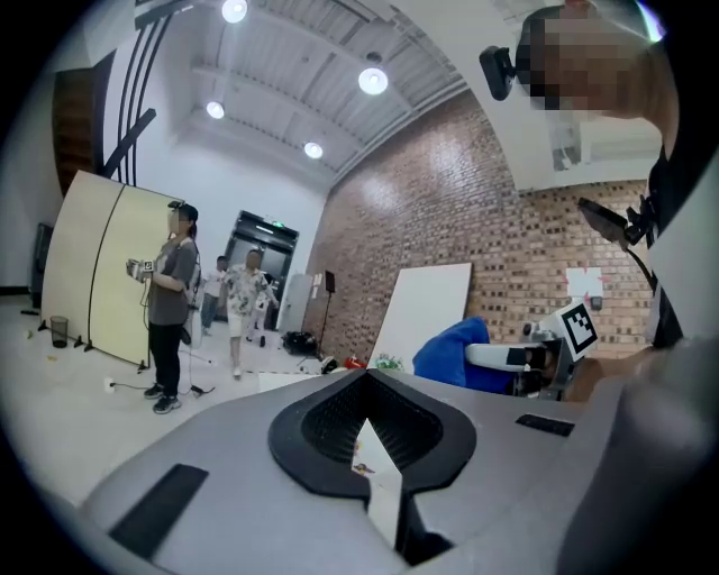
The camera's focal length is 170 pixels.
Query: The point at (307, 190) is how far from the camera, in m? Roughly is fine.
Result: I'd estimate 5.40 m.
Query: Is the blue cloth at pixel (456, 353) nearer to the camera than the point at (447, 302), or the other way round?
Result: Should be the blue cloth at pixel (456, 353).
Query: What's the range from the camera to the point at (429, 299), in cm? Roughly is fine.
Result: The depth is 167 cm.
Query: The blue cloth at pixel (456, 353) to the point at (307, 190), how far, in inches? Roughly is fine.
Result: Roughly 260 in.
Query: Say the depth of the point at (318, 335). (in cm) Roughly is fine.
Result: Around 358 cm.
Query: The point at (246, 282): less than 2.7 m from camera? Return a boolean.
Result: true
